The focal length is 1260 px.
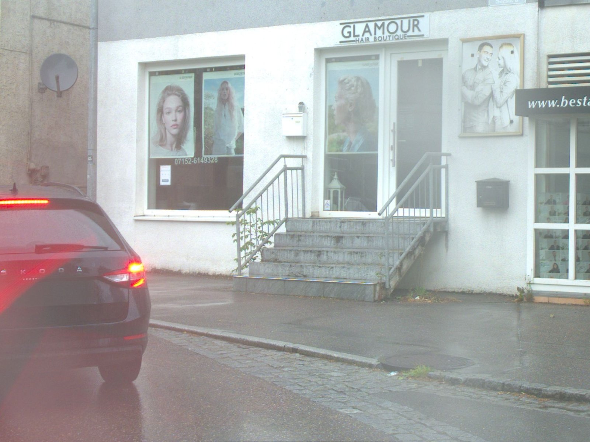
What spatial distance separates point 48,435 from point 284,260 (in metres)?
8.75

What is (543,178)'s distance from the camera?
1527 cm

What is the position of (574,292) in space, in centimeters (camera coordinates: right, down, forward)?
(334, 85, 1508)

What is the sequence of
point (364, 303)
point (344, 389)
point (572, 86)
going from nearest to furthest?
point (344, 389), point (364, 303), point (572, 86)

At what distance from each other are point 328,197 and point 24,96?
701 cm

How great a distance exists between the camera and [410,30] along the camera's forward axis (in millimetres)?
16806

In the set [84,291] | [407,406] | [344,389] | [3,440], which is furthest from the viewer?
[344,389]

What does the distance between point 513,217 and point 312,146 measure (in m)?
3.26

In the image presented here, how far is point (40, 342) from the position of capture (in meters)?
8.13

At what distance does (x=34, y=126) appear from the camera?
2223 cm

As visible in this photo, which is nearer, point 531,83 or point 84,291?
point 84,291

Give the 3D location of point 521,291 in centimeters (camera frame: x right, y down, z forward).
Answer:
(285, 88, 1585)

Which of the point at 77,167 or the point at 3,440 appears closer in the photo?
the point at 3,440

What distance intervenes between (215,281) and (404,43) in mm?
4583

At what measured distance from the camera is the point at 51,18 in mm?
22608

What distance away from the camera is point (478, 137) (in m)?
16.2

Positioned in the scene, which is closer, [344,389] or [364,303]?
[344,389]

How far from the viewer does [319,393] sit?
30.1 ft

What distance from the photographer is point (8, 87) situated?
858 inches

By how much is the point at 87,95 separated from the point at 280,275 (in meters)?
8.70

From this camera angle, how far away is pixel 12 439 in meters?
7.98

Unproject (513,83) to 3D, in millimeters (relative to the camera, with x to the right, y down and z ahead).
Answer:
(2758, -1720, 15904)

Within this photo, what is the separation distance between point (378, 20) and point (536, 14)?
2348 millimetres
